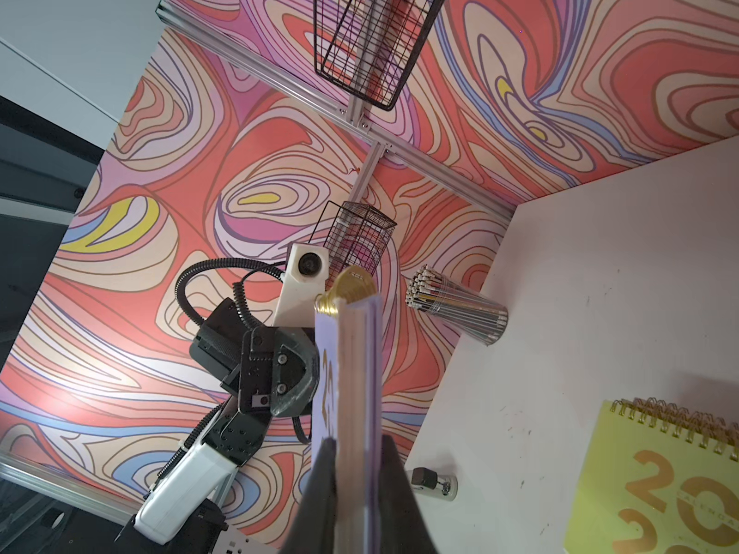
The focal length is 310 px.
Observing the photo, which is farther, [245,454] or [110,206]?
[110,206]

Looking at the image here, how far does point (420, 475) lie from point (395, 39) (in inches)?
27.66

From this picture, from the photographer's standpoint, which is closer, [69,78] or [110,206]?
[110,206]

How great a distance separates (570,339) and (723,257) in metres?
0.182

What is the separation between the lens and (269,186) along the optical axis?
2.482 feet

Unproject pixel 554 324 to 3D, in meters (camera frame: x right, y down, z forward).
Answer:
(0.294, 0.070, 0.501)

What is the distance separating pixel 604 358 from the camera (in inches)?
15.75

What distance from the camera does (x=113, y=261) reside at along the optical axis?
0.708 metres

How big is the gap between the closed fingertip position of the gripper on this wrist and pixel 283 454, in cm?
80.4

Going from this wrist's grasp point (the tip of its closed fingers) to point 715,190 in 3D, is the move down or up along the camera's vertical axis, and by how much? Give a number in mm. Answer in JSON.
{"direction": "up", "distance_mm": 143}

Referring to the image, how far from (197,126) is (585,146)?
2.645ft

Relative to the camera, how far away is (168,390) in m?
0.730

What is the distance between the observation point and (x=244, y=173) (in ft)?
2.450

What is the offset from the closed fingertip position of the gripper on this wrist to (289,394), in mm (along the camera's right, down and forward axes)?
(-63, 38, 153)

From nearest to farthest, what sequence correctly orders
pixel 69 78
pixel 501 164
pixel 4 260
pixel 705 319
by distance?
pixel 705 319 → pixel 501 164 → pixel 69 78 → pixel 4 260

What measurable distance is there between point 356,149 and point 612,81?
1.702 feet

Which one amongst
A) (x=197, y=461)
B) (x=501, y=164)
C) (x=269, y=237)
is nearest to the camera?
(x=197, y=461)

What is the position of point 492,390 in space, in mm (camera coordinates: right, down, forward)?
(223, 194, 572)

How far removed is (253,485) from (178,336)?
0.393m

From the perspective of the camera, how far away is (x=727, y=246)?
0.330 metres

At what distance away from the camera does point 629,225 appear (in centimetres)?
45.1

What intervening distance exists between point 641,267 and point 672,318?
3.28 inches

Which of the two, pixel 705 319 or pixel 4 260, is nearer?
pixel 705 319

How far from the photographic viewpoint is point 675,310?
34.7 cm

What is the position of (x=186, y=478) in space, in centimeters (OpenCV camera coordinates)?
(-22.7, 23.4, 38.0)

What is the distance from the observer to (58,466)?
2.287 ft

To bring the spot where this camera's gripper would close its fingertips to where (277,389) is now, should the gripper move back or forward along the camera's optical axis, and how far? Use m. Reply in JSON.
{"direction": "forward", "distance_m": 0.161}
